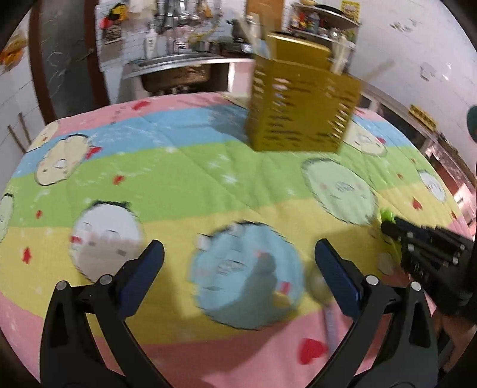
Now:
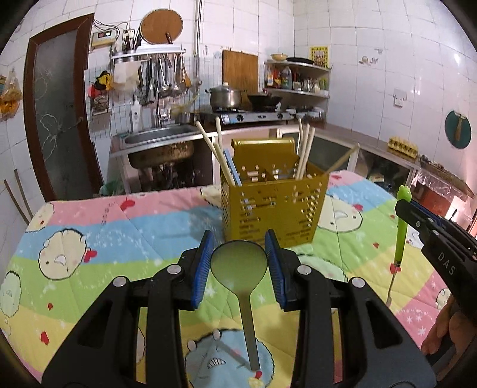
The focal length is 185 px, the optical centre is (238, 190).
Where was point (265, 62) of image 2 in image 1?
[292, 4]
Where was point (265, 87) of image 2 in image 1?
[289, 27]
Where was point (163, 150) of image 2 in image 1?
[179, 73]
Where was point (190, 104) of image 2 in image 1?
[209, 34]
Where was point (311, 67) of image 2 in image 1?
[341, 17]
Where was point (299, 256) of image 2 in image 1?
[327, 160]
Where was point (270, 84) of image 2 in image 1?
[295, 25]
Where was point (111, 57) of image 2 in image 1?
out of view
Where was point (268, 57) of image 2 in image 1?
[295, 0]
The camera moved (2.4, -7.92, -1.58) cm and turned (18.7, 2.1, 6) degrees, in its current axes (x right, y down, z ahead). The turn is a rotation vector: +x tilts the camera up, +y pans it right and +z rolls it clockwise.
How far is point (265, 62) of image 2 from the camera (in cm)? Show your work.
Same point in image 1: (292, 4)
Lens distortion: too large to triangulate
Depth by eye: about 163.9 cm
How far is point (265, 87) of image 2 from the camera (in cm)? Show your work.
Same point in image 1: (289, 27)
Lens distortion: too large to triangulate
Depth by eye: about 176.7 cm
